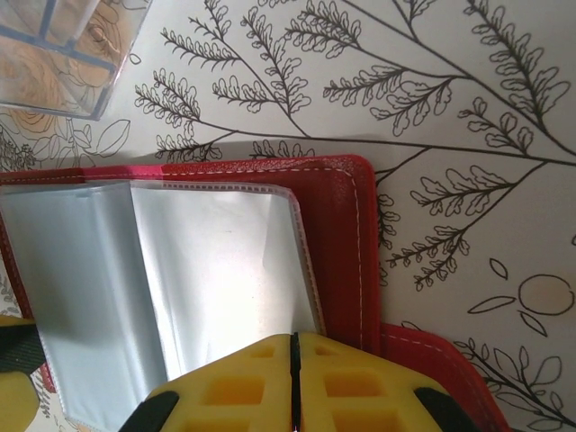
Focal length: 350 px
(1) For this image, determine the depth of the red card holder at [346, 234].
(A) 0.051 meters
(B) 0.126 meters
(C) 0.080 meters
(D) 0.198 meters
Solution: C
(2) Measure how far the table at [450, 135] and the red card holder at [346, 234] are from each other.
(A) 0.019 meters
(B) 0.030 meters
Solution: B
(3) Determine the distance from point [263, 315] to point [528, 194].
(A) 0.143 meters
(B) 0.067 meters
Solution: B
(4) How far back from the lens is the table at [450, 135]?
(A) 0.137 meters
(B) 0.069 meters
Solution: B
